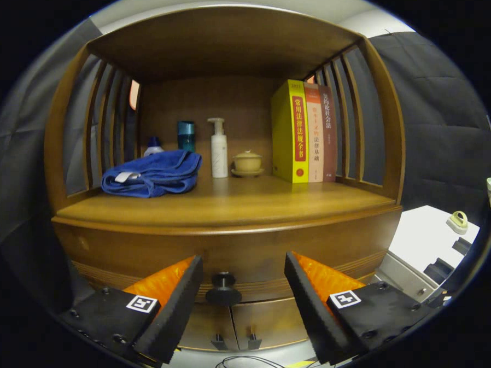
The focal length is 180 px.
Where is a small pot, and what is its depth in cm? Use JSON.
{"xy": [249, 160], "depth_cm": 45.2}
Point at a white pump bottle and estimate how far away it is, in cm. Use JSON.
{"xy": [219, 144], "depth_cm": 47.9}
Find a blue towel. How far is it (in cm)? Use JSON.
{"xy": [168, 170], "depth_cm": 29.8}
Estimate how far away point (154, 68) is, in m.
0.36
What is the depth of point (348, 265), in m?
0.21
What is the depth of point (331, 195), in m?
0.27
